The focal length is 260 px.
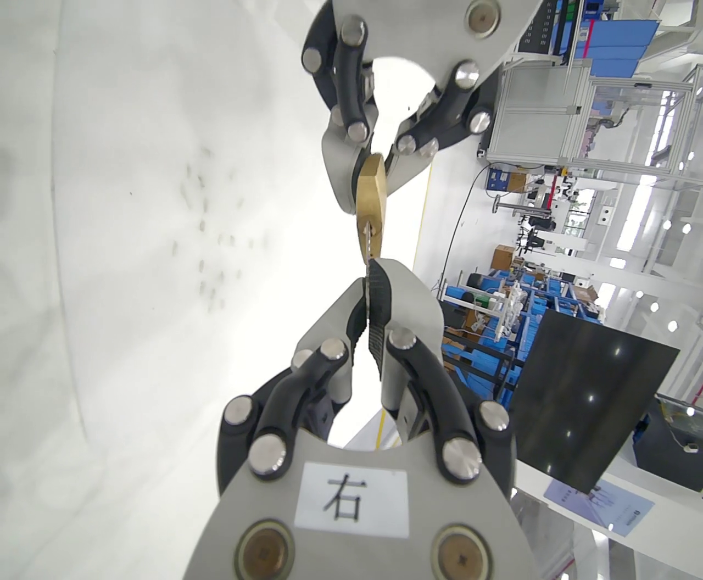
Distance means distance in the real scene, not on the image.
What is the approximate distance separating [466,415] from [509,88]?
3.758 meters

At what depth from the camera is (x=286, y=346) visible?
0.934ft

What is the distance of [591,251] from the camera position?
16.896 feet

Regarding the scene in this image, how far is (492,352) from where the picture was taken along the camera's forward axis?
7.186ft

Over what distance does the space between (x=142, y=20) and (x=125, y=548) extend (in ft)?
1.318

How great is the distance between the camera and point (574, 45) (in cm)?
202.3

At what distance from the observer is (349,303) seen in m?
0.108

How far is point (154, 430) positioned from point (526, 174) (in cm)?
439.8

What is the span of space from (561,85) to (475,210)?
5.076 feet

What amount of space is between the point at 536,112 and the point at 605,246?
401.5 centimetres

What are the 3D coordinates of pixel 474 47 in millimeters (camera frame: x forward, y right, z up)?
(86, 44, 82)

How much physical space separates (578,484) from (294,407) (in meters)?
2.982

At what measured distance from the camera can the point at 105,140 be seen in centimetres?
13.0

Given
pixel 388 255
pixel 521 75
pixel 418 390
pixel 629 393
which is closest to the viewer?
pixel 418 390

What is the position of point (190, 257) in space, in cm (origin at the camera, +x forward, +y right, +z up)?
(18.2, -11.2, 1.6)

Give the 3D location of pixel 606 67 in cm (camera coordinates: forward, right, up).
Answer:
(279.8, 313.0, 259.6)

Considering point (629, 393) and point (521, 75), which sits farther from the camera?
point (521, 75)

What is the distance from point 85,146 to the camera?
124mm

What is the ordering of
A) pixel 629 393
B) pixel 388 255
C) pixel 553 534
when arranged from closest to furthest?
pixel 388 255
pixel 629 393
pixel 553 534

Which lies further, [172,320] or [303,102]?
[303,102]

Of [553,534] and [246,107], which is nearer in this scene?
[246,107]

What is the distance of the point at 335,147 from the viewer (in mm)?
119

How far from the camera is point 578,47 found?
226.3cm
